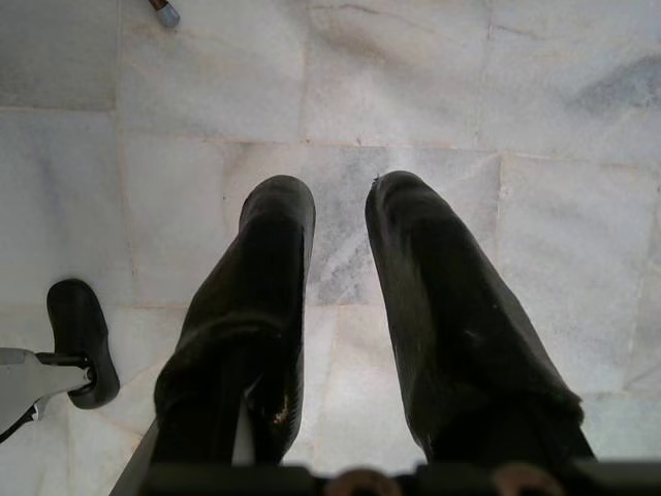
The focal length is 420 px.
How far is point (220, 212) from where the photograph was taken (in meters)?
0.641

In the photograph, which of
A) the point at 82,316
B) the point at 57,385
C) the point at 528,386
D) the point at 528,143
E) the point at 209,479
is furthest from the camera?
the point at 528,143

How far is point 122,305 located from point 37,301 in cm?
12.0

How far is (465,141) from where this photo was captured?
0.670 meters

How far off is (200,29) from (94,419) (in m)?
0.615

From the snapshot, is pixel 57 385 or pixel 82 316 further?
pixel 82 316

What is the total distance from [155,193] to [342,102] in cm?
31.4

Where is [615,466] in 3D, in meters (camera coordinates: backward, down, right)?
(-0.074, 0.040, 0.050)

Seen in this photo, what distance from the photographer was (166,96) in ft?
2.045

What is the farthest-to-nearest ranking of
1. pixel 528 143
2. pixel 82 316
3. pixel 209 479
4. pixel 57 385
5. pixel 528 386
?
pixel 528 143, pixel 82 316, pixel 57 385, pixel 528 386, pixel 209 479

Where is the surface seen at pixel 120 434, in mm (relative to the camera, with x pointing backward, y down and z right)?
(-650, 299, -323)

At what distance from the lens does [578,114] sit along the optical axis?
2.235 feet

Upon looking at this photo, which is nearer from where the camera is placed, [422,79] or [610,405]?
[422,79]

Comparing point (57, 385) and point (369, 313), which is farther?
point (369, 313)

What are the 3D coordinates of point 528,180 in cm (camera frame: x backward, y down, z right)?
(-68.4, -9.9, 32.4)

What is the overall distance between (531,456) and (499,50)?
712 millimetres

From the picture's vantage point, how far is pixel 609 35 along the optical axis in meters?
0.678

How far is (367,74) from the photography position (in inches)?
25.51

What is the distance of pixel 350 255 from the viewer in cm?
66.7

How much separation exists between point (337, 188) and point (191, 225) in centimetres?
22.9

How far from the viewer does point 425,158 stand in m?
0.666

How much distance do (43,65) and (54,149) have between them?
0.389 ft

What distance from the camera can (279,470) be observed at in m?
0.070
